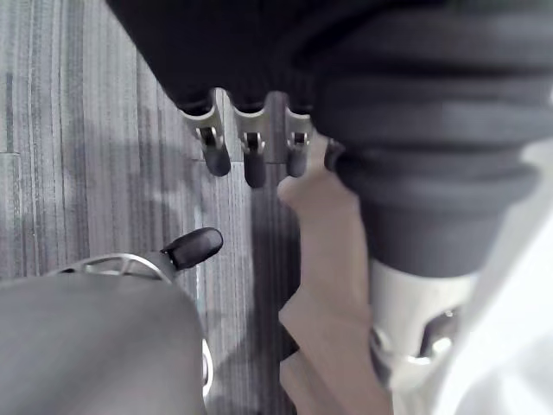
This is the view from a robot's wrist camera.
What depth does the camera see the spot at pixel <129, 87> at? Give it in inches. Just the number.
22.7
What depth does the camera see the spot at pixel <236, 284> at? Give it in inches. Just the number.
23.6
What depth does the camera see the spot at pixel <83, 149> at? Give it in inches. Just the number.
21.4
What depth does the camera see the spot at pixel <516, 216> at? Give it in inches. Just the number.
6.0
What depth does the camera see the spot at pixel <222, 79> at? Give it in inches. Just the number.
3.2
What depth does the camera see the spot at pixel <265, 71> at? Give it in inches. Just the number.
2.9
